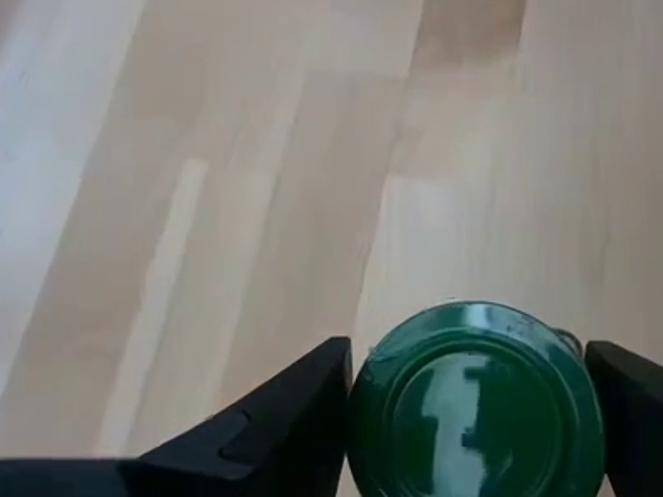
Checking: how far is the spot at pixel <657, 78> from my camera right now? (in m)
0.222m.

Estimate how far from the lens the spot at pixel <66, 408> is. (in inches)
9.3in.

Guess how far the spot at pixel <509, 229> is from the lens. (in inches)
8.5in.

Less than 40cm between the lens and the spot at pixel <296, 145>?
Yes.

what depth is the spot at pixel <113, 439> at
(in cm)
22.8cm.

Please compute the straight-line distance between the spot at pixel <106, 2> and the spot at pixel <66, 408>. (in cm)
20.4cm.

